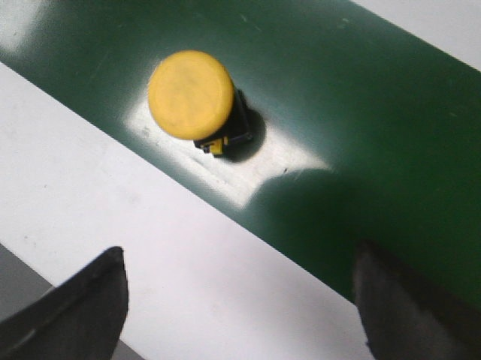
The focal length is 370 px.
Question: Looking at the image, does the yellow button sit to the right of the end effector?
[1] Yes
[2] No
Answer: 2

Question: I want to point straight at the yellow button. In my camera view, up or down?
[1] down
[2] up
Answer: 2

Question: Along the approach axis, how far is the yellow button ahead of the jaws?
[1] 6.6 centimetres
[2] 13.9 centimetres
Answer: 1

